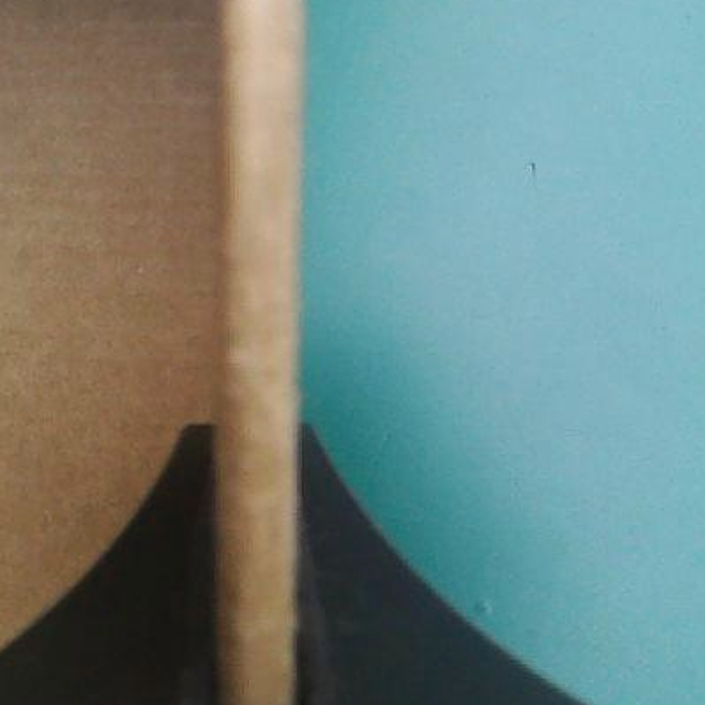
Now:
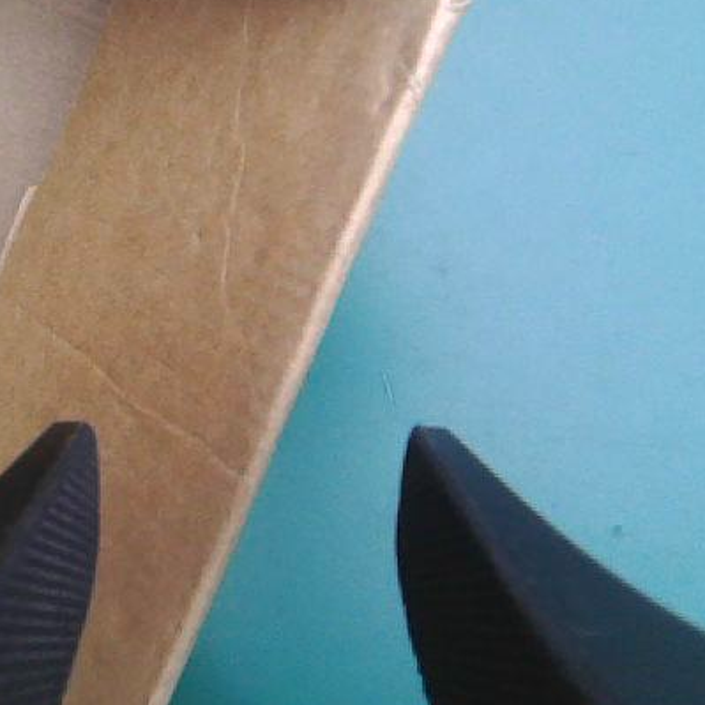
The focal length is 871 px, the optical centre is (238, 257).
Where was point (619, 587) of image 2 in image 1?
on the gripper
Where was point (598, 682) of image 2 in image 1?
on the gripper
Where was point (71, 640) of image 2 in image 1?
on the gripper
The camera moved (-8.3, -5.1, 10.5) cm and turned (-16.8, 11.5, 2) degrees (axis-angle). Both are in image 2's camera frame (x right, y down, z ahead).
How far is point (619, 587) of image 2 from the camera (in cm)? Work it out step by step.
Same point in image 1: it moves with the camera, so can't triangulate
Depth ≈ 8.2 cm
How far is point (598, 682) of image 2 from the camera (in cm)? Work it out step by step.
Same point in image 1: it moves with the camera, so can't triangulate
Depth ≈ 6.5 cm
